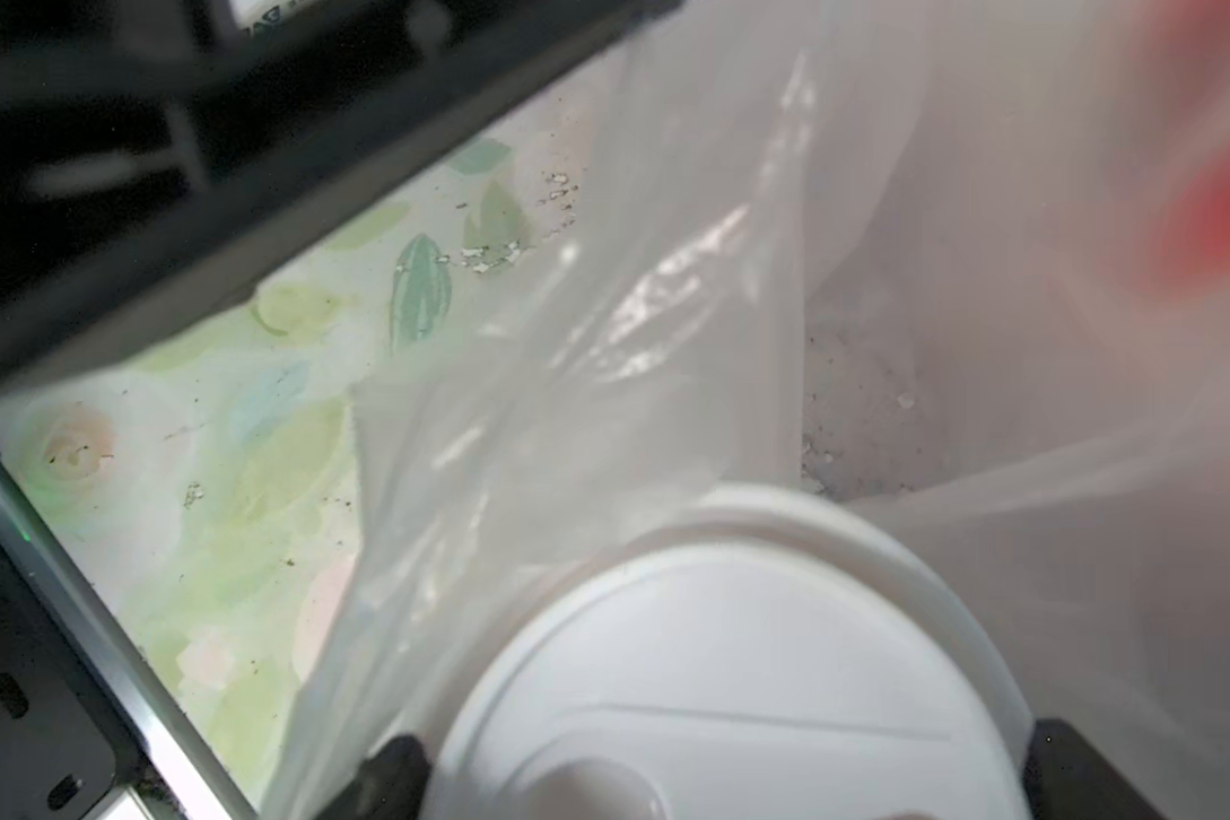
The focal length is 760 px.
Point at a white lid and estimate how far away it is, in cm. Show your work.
Location: (724, 713)
Edges: (436, 760), (1017, 760)
Span in the image = 1017 - 436 = 581 px
Real span ≈ 6.0 cm
Depth = focal length · real span / span in the image = 760 · 6.0 / 581 = 7.8 cm
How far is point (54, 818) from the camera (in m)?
0.240
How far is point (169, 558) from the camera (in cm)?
27.0
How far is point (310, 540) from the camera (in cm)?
27.1
